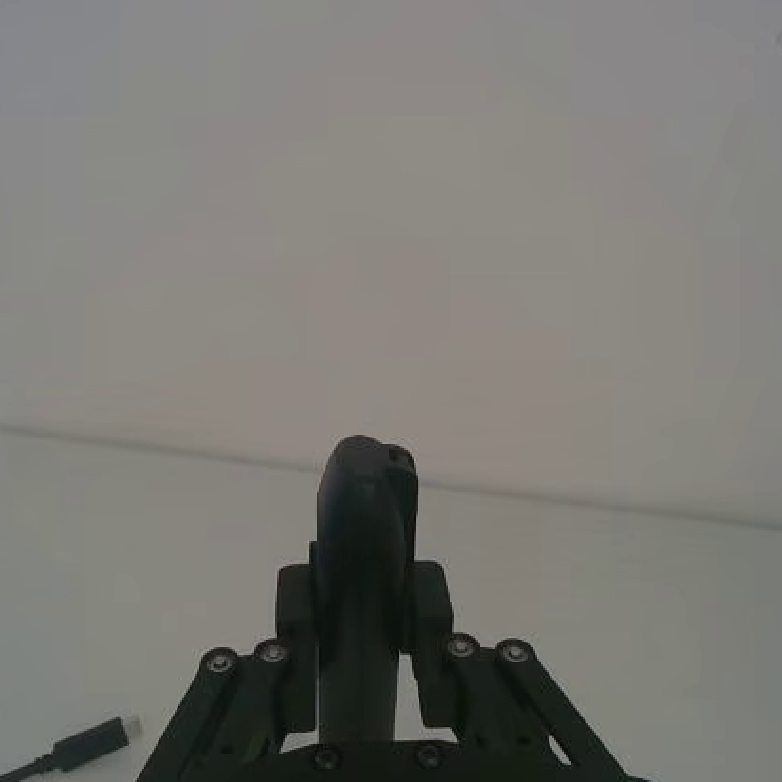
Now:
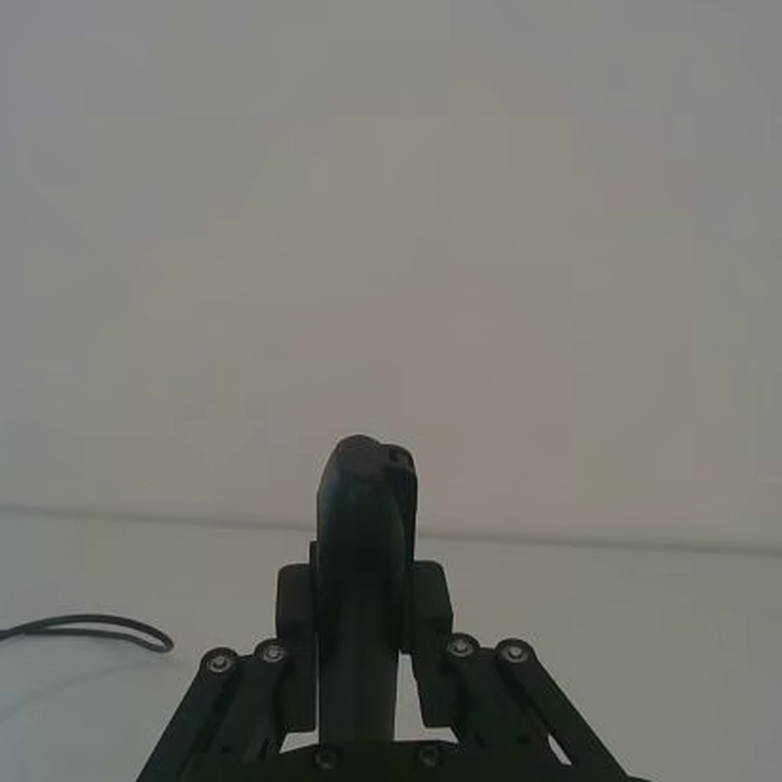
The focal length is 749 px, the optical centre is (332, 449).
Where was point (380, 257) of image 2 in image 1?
[236, 158]
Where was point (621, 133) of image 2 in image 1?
[481, 78]
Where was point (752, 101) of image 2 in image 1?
[595, 72]
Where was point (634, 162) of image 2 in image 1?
[488, 108]
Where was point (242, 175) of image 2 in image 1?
[101, 42]
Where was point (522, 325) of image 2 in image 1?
[365, 252]
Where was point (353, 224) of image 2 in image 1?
[214, 119]
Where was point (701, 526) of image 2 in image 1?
[499, 469]
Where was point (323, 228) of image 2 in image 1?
[181, 117]
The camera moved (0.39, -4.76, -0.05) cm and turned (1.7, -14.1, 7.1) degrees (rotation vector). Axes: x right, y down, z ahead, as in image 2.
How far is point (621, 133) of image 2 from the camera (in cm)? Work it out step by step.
Same point in image 1: (481, 78)
Lens distortion: small
With the camera's turn undone = (481, 78) rotated by (-1.7, 14.1, -7.1) degrees = (632, 50)
Parallax in y = 50 - 133 = -83 px
Pixels from centre = 50 - 449 = -399 px
Depth = (focal length × move down - pixels from centre × move ahead) / parallax = (749 × (-4.76) - (-399) × (-0.05)) / (-83) = (-3565.24 - 19.95) / (-83) = -3585.19 / (-83) = 43.2 cm
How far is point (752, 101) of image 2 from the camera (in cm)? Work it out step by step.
Same point in image 1: (595, 72)
Lens distortion: small
With the camera's turn undone = (595, 72) rotated by (-1.7, 14.1, -7.1) degrees = (764, 12)
Parallax in y = 12 - 101 = -89 px
Pixels from centre = 12 - 449 = -437 px
Depth = (focal length × move down - pixels from centre × move ahead) / parallax = (749 × (-4.76) - (-437) × (-0.05)) / (-89) = (-3565.24 - 21.85) / (-89) = -3587.09 / (-89) = 40.3 cm
